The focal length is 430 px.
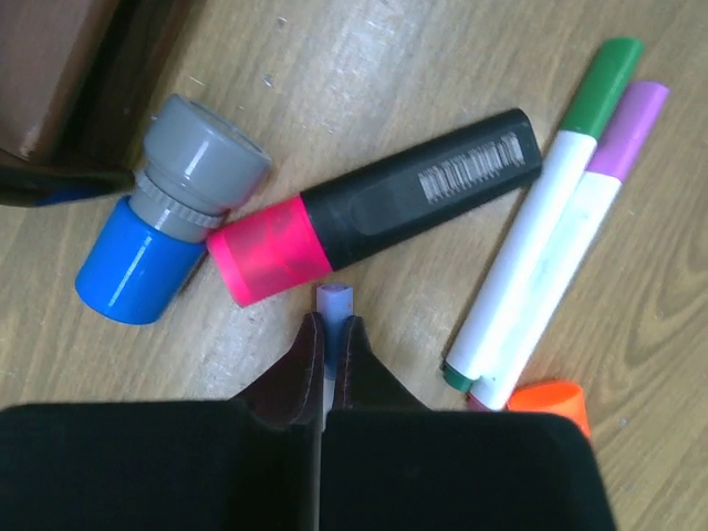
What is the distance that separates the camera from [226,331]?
15.3cm

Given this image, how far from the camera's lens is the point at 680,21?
137mm

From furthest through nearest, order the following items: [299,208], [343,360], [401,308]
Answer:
[401,308], [299,208], [343,360]

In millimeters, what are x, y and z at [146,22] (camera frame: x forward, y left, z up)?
(130, 64, 75)

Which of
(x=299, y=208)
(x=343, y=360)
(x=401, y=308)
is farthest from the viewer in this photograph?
(x=401, y=308)

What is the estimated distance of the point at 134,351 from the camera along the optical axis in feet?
0.505

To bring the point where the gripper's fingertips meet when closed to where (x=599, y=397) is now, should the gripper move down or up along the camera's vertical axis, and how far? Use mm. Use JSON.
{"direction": "down", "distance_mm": 30}

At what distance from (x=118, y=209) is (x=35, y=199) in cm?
2.4

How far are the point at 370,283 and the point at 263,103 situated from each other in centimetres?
6.9

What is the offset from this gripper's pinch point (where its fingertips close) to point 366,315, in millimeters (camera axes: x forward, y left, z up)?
(5, -10, 3)

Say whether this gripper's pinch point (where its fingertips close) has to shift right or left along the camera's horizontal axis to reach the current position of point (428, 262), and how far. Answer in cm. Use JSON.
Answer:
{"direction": "right", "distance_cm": 3.1}

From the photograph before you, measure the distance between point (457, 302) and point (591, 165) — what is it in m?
0.062

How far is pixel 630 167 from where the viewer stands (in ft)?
0.448

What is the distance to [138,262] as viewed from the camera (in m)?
0.120

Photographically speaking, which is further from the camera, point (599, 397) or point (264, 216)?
point (599, 397)

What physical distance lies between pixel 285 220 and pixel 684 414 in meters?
0.170

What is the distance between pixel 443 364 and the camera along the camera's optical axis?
159 mm

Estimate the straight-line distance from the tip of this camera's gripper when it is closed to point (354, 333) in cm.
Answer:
2.7

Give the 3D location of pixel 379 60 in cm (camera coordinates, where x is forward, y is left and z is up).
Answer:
(13.6, -0.7, 6.6)

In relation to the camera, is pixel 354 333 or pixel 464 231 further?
pixel 464 231

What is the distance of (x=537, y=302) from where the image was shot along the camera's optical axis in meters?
0.145

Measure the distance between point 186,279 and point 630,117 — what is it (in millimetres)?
148

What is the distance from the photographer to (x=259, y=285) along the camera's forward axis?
5.27 inches

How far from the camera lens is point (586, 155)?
13.5 cm

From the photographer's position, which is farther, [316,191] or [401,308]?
[401,308]

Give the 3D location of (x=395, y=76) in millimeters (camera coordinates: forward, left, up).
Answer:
(137, -12, 62)

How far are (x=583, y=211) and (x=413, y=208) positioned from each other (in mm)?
57
